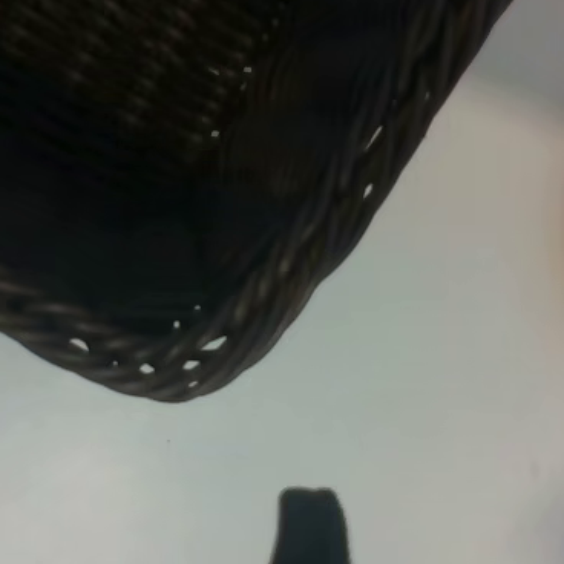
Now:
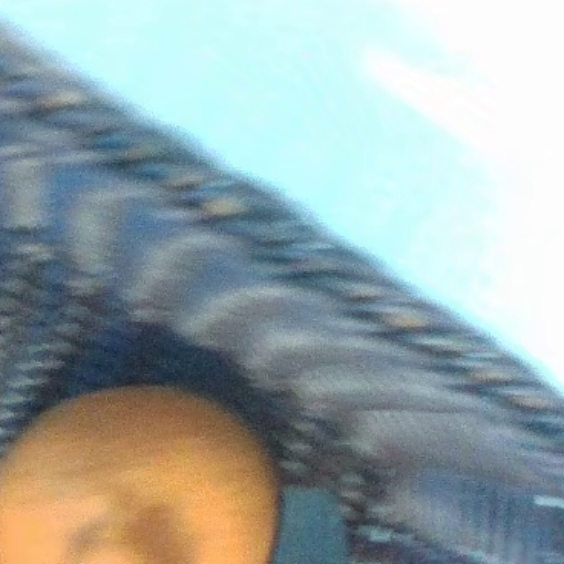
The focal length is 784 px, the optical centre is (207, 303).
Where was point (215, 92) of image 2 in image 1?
out of view
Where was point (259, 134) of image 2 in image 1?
out of view
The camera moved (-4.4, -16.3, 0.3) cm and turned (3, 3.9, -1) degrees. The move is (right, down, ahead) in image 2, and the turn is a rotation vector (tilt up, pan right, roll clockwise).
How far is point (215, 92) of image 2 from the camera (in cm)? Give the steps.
Same point in image 1: out of view, so can't triangulate
Estimated depth ≈ 20.4 cm
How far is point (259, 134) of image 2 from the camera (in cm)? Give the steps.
Same point in image 1: out of view, so can't triangulate
Estimated depth ≈ 20.4 cm
